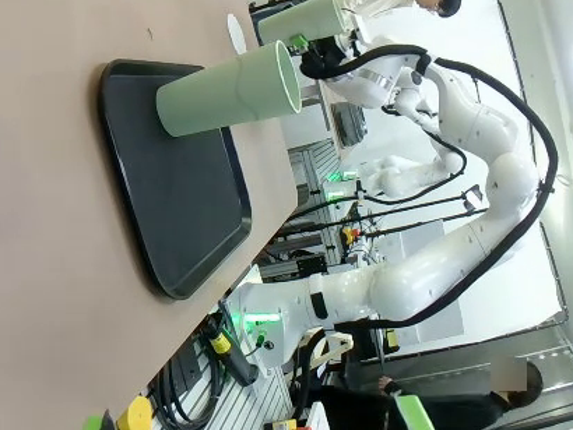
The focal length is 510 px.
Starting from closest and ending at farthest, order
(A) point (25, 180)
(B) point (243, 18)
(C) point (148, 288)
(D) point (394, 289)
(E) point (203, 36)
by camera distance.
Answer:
1. (A) point (25, 180)
2. (C) point (148, 288)
3. (E) point (203, 36)
4. (D) point (394, 289)
5. (B) point (243, 18)

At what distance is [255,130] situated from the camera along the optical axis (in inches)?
39.68

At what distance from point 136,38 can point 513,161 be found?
749 mm

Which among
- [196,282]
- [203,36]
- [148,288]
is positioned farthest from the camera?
[203,36]

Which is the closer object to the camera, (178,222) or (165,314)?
(165,314)

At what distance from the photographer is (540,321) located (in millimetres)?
2657

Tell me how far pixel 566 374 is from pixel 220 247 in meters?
4.14

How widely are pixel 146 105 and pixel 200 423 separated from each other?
513 mm

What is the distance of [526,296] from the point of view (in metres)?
2.67

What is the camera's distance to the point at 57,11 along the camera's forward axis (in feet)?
1.35

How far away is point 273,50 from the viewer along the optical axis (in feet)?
1.73

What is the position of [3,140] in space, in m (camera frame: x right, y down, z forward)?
(-0.201, -0.056, 0.321)

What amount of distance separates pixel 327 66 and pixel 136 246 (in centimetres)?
71.8

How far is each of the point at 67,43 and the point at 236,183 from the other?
0.42 meters

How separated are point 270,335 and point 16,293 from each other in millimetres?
720

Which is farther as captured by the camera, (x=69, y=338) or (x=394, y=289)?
(x=394, y=289)

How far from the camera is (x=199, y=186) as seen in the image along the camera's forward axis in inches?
26.23

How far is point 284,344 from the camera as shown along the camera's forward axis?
1.01 metres

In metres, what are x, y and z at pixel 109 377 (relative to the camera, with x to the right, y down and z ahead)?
(-0.145, 0.133, 0.385)

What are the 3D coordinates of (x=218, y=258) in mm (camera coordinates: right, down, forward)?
(-88, 57, 654)

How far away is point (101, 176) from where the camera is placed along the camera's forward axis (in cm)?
44.2

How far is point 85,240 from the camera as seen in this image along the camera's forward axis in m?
0.40

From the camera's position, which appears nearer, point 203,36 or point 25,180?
point 25,180
